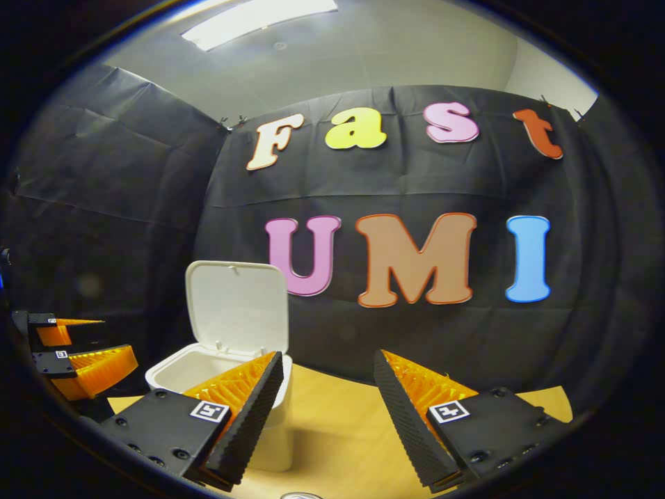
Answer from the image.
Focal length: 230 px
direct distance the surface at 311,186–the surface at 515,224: 68 centimeters.
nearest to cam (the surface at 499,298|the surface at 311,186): The surface at 499,298.
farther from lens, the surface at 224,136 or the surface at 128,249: The surface at 224,136.
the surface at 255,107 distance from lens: 91 centimeters.
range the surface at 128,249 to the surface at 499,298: 142 centimeters.
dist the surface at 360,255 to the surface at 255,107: 99 centimeters.
